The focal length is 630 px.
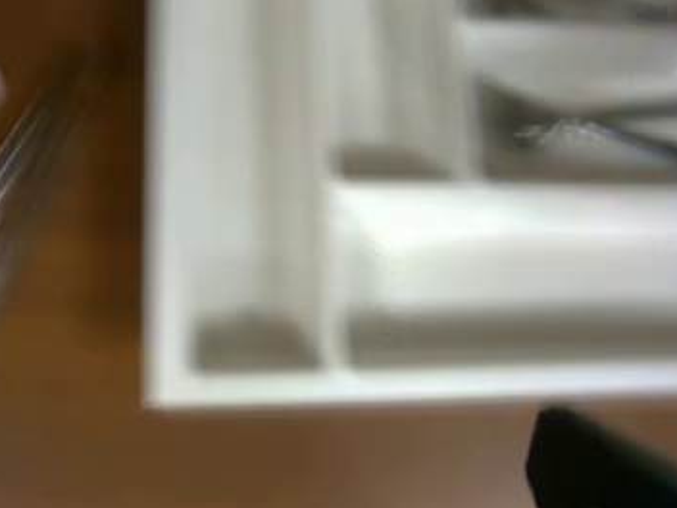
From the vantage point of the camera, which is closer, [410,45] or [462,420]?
[462,420]

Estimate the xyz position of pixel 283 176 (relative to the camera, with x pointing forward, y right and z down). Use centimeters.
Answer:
(38.9, -3.5, -4.9)

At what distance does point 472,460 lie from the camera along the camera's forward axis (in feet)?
1.26

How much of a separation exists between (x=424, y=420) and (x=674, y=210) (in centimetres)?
20.5

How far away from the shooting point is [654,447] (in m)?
0.41

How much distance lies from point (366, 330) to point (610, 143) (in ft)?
0.69

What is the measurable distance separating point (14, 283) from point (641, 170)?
40.7 cm

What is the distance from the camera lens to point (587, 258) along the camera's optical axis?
0.43 metres

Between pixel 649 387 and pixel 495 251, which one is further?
pixel 495 251

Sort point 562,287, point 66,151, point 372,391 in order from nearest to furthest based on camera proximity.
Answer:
point 372,391, point 66,151, point 562,287

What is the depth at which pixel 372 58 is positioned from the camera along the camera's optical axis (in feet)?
1.37

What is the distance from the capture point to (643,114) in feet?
1.49

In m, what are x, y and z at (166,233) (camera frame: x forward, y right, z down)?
(0.314, -0.089, -0.010)

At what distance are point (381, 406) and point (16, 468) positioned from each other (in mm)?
207

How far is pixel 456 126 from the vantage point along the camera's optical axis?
0.38m

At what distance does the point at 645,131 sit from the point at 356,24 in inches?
8.20

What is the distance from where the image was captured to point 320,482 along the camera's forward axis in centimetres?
36.0

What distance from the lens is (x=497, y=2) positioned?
17.51 inches

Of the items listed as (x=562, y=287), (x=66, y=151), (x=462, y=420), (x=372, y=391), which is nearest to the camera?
(x=372, y=391)

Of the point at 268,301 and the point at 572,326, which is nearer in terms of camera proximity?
the point at 268,301

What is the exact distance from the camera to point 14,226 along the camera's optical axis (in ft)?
1.12

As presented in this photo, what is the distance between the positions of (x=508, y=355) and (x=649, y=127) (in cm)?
19.1

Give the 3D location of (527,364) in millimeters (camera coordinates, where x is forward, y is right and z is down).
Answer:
(355, 98, 58)
